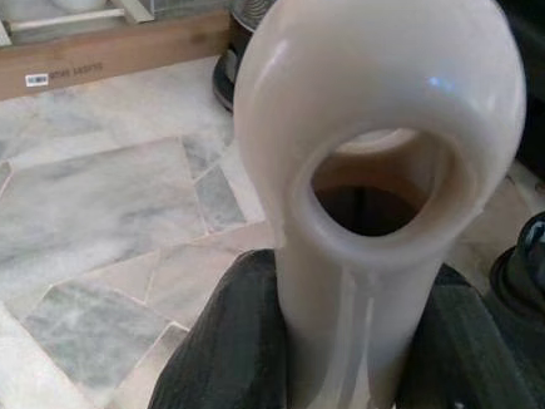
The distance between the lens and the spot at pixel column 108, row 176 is 43.6 in.
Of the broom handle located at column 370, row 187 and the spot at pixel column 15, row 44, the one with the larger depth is the spot at pixel column 15, row 44.
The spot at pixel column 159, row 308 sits 36.3 in from the camera.
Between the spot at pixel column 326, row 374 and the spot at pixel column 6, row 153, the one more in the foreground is the spot at pixel column 326, row 374.
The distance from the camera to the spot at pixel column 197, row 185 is 44.2 in.
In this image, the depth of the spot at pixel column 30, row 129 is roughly 45.9 in.
